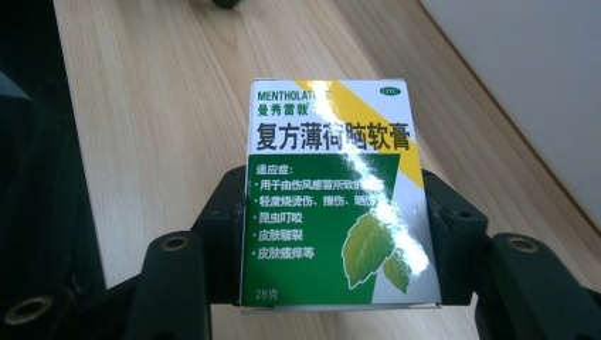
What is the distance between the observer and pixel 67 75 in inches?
7.28

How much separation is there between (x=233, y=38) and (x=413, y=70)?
0.380ft

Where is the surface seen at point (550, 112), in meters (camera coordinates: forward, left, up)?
(0.165, -0.135, 0.031)

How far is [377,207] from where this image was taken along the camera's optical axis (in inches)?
2.99

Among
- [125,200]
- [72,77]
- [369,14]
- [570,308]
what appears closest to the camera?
[570,308]

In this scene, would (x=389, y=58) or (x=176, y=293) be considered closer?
(x=176, y=293)

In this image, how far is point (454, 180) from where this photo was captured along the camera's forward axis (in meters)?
0.165

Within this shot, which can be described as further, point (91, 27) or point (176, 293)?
point (91, 27)

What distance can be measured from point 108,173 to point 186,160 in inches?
1.61

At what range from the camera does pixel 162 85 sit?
183 mm

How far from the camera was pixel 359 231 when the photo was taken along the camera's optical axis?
2.90 inches

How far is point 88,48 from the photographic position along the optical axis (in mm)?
192

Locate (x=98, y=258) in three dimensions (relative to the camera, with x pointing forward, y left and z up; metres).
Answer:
(0.148, 0.097, -0.043)

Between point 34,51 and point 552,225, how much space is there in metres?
0.443

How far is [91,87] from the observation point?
0.182m

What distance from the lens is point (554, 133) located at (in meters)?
0.165

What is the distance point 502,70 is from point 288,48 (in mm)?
129

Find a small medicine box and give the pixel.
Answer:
(333, 191)
